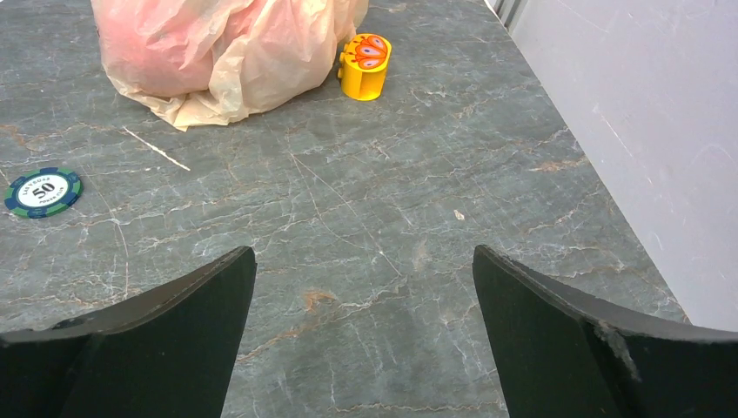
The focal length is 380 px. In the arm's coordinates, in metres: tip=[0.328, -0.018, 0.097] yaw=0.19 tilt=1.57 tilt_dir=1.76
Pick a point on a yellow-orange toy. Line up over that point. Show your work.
Yellow-orange toy: pixel (365, 56)
Going straight down, the gripper lands at: (340, 334)
Gap right in the image ~ 0.006 m
Gap up in the image ~ 0.237 m
Image right, in the arm's axes = (cos(yaw), sin(yaw)) = (cos(0.19), sin(0.19)) = (0.982, 0.189)
Image up, in the arm's axes = (-sin(yaw), cos(yaw)) = (-0.189, 0.982)
Move = gap right * image right + gap up * image up = 0.006 * (0.982, 0.189) + 0.237 * (-0.189, 0.982) = (-0.039, 0.234) m
Goal = tip + move = (0.328, -0.018) + (-0.039, 0.234) = (0.289, 0.216) m
Length of the move = sqrt((-0.039)**2 + 0.234**2) = 0.237 m
Already lined up (within 0.02 m)? 0.237 >= 0.02, so no
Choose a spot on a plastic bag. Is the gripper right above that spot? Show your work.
Plastic bag: pixel (211, 60)
Going straight down, the gripper lands at: (340, 334)
Gap right in the image ~ -0.108 m
Gap up in the image ~ 0.171 m
Image right, in the arm's axes = (cos(yaw), sin(yaw)) = (cos(0.19), sin(0.19)) = (0.982, 0.189)
Image up, in the arm's axes = (-sin(yaw), cos(yaw)) = (-0.189, 0.982)
Move = gap right * image right + gap up * image up = -0.108 * (0.982, 0.189) + 0.171 * (-0.189, 0.982) = (-0.138, 0.148) m
Goal = tip + move = (0.328, -0.018) + (-0.138, 0.148) = (0.190, 0.130) m
Length of the move = sqrt((-0.138)**2 + 0.148**2) = 0.202 m
Lined up (within 0.02 m)? 0.202 >= 0.02, so no
